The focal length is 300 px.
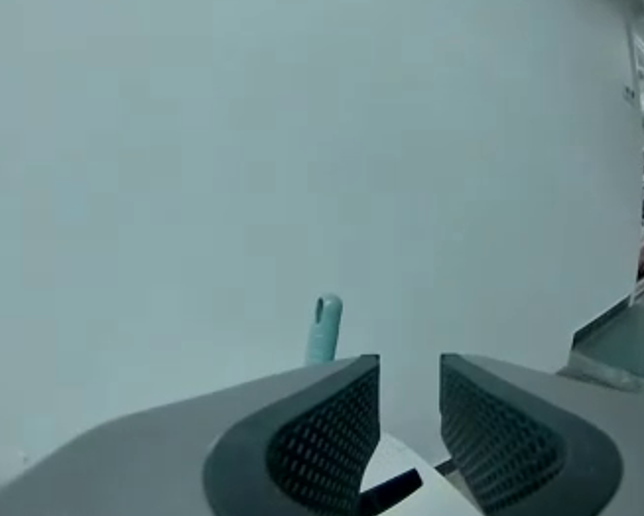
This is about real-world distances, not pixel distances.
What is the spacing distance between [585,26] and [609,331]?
1694 mm

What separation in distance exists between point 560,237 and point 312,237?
100.2cm

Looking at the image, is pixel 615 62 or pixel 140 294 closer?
pixel 140 294

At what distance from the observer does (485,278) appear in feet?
2.736

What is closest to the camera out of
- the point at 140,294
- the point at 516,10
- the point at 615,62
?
the point at 140,294

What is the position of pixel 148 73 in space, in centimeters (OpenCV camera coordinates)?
(-36.0, -34.0, 50.7)

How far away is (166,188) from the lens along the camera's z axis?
0.564m

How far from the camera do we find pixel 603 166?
990 millimetres

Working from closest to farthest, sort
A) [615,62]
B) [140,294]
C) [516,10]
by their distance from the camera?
[140,294] < [516,10] < [615,62]

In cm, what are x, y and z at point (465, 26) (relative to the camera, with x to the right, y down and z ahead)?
(39.9, -70.3, 65.9)

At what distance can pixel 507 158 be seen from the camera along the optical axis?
785 millimetres

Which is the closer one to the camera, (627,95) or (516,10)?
(516,10)

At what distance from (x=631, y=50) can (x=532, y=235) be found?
1811mm

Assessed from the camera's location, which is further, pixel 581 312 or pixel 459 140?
pixel 581 312

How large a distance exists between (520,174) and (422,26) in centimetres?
57.8

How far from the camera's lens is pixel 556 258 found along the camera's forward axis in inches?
37.22

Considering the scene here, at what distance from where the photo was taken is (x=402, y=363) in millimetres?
791

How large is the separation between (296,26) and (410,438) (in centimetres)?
117.2

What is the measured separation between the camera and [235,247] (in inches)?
24.49

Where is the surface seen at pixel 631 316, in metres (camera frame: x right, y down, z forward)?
(1.870, 0.449, 1.218)

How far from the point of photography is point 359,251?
699 millimetres

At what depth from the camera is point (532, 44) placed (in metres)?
0.741

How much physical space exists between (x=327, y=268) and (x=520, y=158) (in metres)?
0.742
